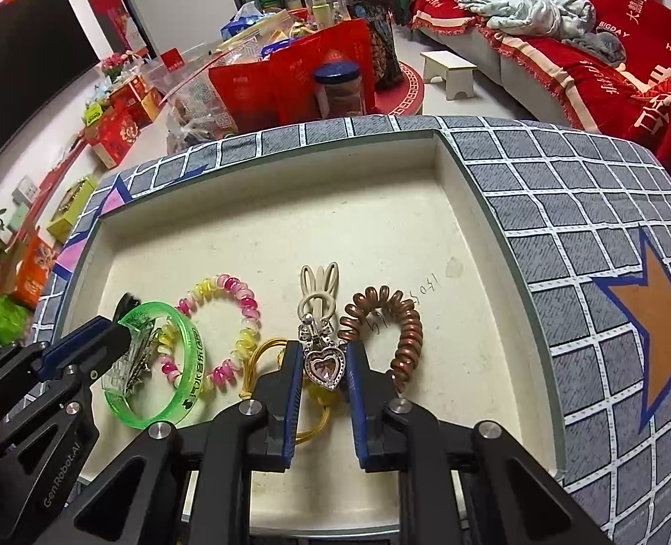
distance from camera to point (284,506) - 107 mm.
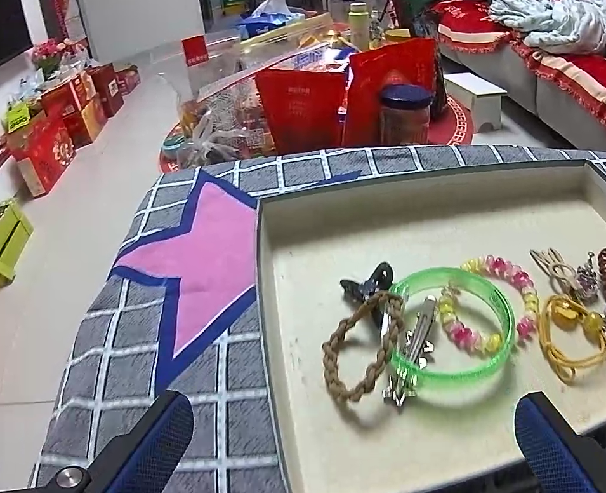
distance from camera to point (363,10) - 895 mm.
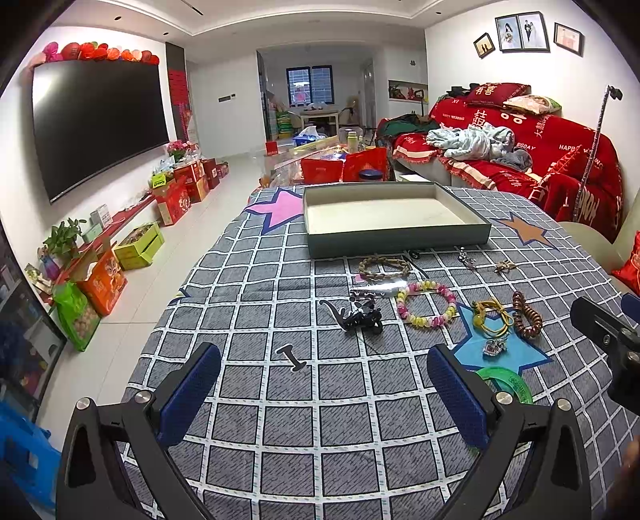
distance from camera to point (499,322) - 215 mm.
